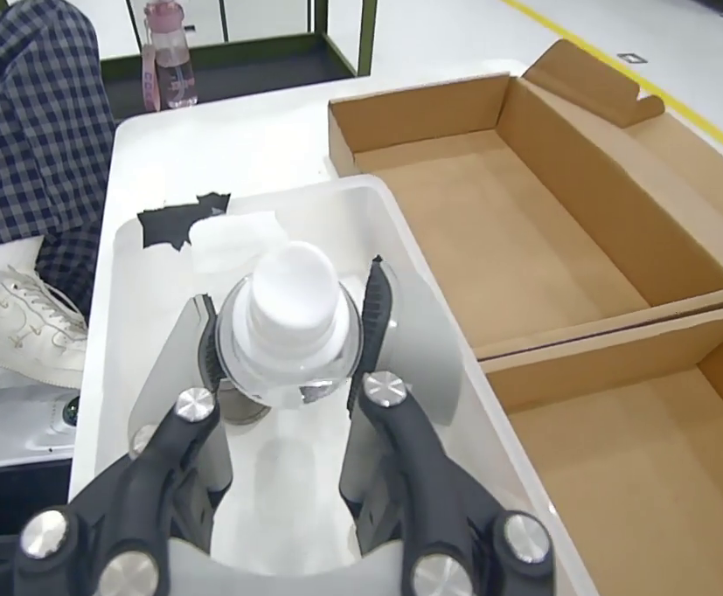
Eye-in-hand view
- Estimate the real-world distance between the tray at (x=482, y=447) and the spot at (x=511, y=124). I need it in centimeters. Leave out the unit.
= 40.8
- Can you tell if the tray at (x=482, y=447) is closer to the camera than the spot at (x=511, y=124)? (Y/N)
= Y
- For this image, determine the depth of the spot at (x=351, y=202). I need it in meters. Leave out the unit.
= 0.311
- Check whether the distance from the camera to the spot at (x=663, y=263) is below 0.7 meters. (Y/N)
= Y
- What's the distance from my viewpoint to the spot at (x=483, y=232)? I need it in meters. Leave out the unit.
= 0.415
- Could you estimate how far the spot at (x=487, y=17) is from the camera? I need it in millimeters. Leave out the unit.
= 2467
